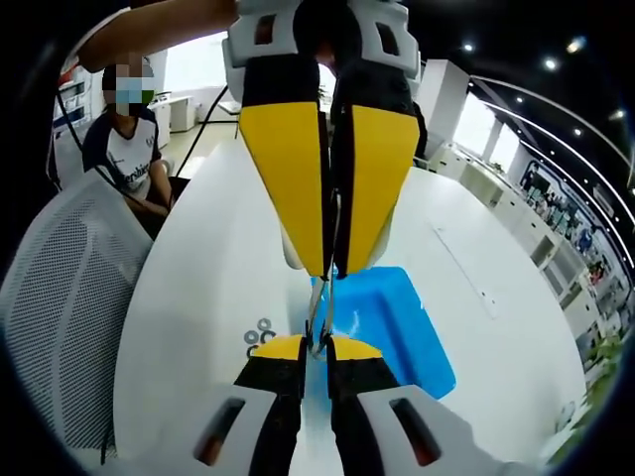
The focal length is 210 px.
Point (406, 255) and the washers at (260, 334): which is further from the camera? point (406, 255)
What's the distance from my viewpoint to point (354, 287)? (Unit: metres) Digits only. 0.252
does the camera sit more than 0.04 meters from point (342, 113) yes
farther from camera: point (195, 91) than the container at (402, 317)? yes
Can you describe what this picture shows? Two yellow-tipped grippers meet over a white table with a blue tray and some small metal rings on it, while a person sits to the left in a large office-like room.
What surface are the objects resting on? A white table
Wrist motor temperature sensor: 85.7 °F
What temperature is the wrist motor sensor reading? The wrist motor sensor reads 85.7 °F.
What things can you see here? There are two grippers with yellow tips, a blue tray, small metal rings, a white table, a mesh-backed chair and a seated person.
